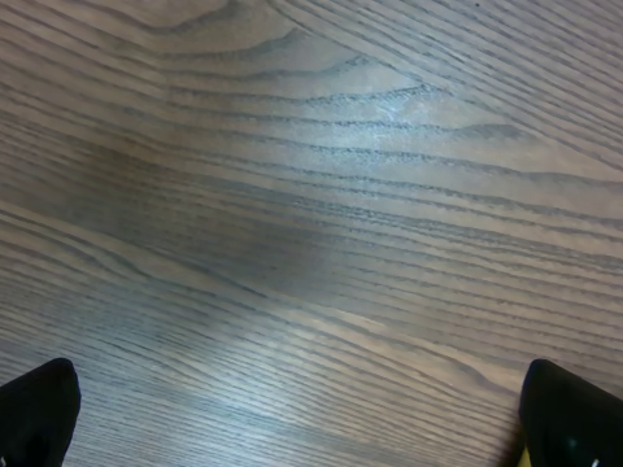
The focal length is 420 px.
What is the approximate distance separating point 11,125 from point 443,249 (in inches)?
8.57

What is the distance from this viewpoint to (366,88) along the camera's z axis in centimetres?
20.1

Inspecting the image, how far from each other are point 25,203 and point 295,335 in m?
0.148

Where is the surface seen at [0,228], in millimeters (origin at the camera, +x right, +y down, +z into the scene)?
(-148, -2, 193)

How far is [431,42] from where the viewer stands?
0.656ft

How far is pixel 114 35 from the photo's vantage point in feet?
0.592

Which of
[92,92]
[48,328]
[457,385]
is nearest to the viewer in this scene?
[92,92]

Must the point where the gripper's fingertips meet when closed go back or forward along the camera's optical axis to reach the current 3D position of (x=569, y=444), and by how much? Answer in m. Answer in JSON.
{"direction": "back", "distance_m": 0.019}

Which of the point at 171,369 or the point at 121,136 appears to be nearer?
the point at 121,136

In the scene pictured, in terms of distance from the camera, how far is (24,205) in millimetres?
192

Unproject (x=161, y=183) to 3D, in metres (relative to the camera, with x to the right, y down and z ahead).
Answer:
(-0.072, -0.024, 0.198)

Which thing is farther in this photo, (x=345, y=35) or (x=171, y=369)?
(x=171, y=369)

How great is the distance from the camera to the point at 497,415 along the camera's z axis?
0.848 feet

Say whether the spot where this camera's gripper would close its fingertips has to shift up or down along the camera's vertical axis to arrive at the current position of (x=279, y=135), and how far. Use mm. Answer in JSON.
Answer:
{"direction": "up", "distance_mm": 81}

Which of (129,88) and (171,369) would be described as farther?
(171,369)

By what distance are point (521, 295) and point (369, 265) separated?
90mm

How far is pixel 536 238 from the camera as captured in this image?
23.2 cm

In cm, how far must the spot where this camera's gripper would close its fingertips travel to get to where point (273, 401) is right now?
15.3

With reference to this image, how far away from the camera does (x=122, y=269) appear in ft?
0.674

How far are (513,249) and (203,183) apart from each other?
168 mm

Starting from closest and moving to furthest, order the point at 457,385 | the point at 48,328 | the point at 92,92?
the point at 92,92 → the point at 48,328 → the point at 457,385

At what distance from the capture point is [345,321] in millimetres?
229

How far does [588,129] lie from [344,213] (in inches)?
5.25

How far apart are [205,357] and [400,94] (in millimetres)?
167

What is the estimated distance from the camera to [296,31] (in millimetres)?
191

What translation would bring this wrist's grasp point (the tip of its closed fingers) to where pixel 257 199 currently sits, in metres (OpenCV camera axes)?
(-0.021, -0.051, 0.111)

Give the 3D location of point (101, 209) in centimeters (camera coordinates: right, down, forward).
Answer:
(-10.1, -1.2, 19.7)
